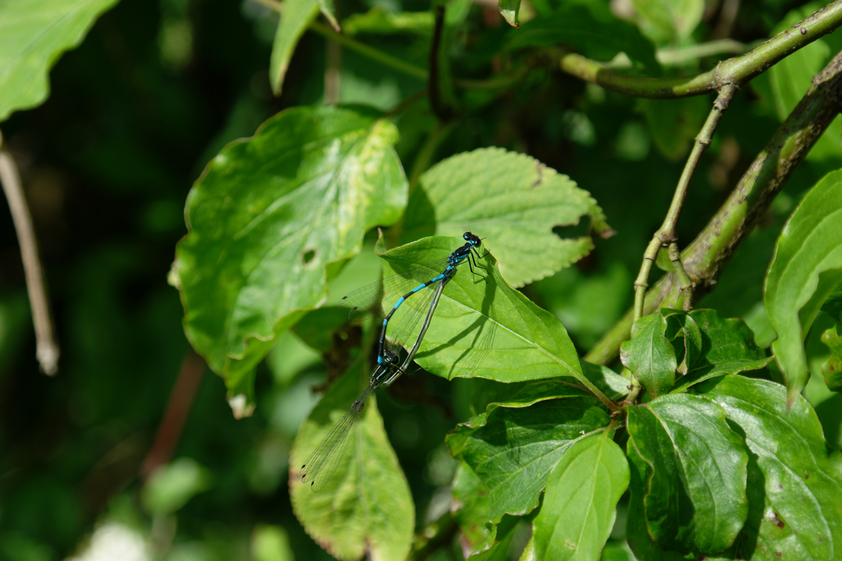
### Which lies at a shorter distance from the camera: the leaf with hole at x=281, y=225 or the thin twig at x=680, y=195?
The thin twig

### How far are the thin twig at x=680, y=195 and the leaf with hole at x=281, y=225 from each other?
82 millimeters

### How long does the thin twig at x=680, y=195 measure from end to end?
42 millimeters

